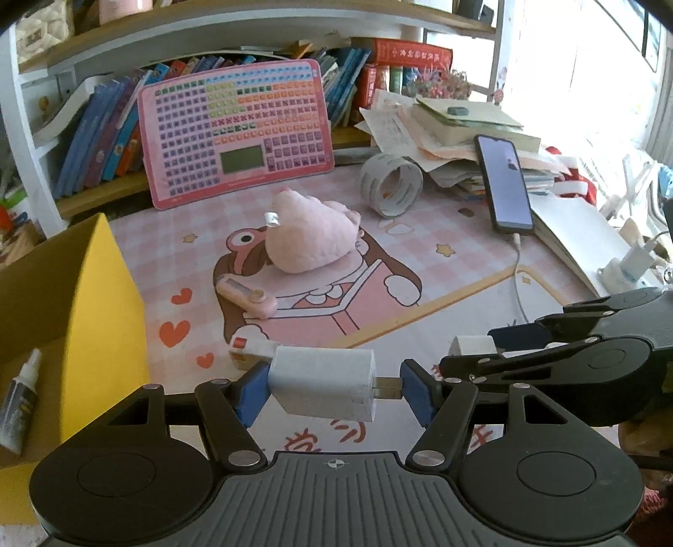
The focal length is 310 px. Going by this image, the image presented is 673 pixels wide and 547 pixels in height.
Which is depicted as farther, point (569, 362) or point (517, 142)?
point (517, 142)

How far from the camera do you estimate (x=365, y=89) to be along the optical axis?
54.2 centimetres

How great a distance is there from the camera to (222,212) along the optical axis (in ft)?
1.408

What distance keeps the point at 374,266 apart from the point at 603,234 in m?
0.444

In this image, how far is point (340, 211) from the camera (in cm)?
33.0

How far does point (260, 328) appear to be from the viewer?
28.1 centimetres

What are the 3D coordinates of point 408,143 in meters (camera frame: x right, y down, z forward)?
(0.110, -0.229, 0.443)

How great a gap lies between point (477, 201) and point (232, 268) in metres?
0.398

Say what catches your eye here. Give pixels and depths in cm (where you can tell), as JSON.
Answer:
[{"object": "yellow box", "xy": [105, 294], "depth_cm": 18.6}, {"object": "low wooden shelf", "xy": [105, 192], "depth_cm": 42.7}, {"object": "pink checked mat", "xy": [458, 269], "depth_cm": 34.8}, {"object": "pink plush toy", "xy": [311, 237], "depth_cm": 29.2}, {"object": "large white charger", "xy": [324, 386], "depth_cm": 13.6}, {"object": "window", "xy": [589, 75]}]

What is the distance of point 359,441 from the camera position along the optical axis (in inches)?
8.22

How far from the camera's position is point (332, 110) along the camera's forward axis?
0.561 m

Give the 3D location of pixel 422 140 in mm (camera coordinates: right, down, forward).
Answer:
(133, -235, 441)

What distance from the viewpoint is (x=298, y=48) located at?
465mm

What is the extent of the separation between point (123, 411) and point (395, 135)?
1.681ft

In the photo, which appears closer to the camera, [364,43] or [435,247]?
[435,247]

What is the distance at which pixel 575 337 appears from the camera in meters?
0.162

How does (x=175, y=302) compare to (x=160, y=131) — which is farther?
(x=160, y=131)

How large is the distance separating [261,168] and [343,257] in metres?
0.242
